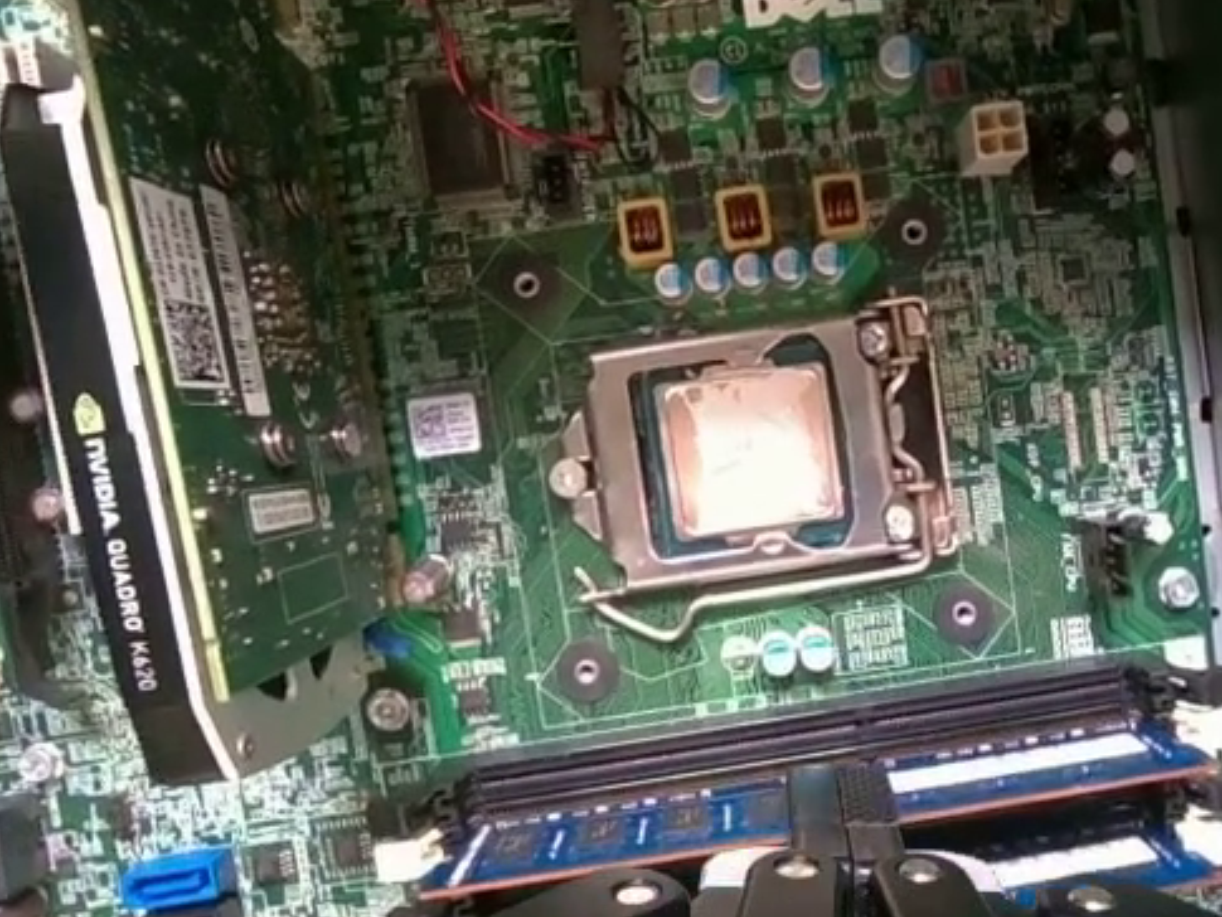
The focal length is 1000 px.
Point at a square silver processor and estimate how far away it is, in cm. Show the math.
Location: (749, 437)
Edge pixels: (666, 460), (834, 438)
Apparent size = √((834 − 666)² + (460 − 438)²) = 169 px
Real size ≈ 3.2 cm
Distance = focal length × real size ÷ apparent size = 1000 × 3.2 ÷ 169 = 18.9 cm
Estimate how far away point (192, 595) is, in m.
0.12
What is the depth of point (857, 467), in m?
0.19
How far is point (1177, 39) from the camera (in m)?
0.20
